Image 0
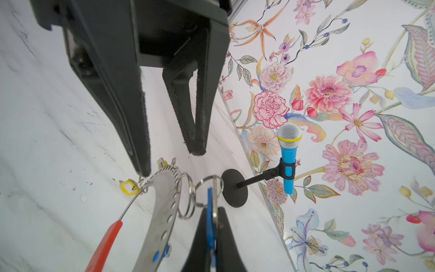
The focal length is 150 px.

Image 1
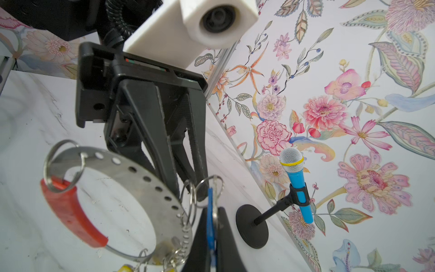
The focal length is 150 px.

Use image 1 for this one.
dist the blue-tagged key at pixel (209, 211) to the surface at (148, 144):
0.053 m.
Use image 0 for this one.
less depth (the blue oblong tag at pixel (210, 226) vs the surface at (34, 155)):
The blue oblong tag at pixel (210, 226).
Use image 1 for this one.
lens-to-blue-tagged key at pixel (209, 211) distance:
0.078 m.
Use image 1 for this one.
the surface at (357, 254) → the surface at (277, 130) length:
0.411 m.
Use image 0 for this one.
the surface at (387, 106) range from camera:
0.401 m.
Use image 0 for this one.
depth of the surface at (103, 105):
0.089 m.
